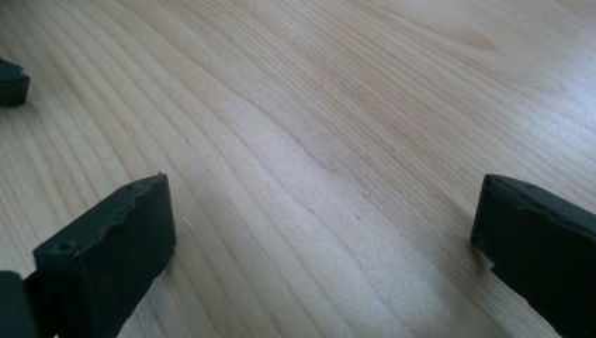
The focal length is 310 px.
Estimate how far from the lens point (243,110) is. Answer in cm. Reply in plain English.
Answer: Around 11.7 cm.
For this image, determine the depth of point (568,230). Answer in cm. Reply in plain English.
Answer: Maybe 6.0 cm.
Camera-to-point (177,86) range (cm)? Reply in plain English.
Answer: I'd estimate 12.2 cm.
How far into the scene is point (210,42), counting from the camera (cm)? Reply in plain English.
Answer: I'd say 13.3 cm.
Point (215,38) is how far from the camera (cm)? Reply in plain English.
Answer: Roughly 13.4 cm.
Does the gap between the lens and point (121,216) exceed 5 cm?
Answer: yes
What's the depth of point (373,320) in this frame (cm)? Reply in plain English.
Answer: The depth is 8.5 cm.
